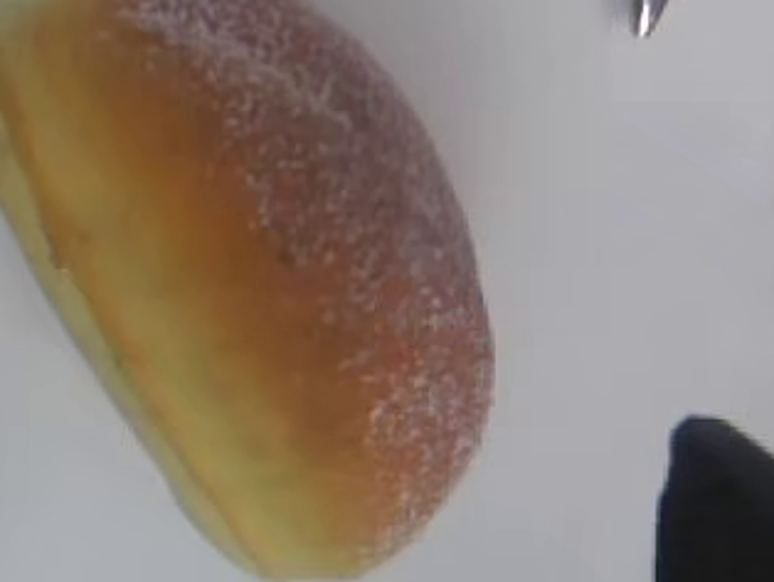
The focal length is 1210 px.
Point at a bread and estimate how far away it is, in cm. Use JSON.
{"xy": [228, 198], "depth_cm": 15.9}
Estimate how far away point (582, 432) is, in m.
0.258
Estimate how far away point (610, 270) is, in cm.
24.3
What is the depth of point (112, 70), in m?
0.159
